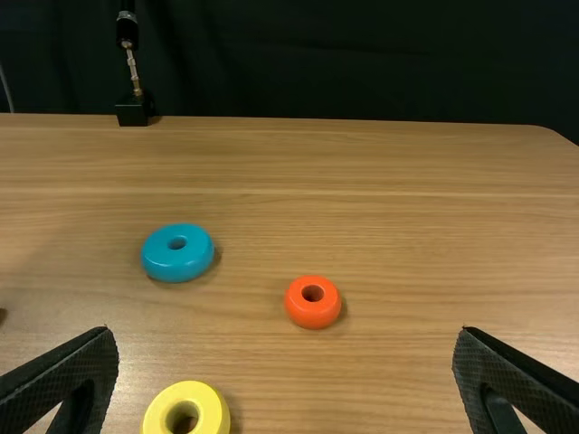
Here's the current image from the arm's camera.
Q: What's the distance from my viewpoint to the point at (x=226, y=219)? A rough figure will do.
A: 37 centimeters, roughly.
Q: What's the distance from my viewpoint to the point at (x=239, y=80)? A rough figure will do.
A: 68 centimeters, roughly.
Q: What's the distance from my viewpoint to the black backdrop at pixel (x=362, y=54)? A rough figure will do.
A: 64 centimeters, roughly.
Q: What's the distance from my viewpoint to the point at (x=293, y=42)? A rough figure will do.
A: 63 centimeters, roughly.
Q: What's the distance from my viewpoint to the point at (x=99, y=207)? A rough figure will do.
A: 38 centimeters, roughly.
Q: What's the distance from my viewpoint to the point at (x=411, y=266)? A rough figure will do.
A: 32 centimeters, roughly.
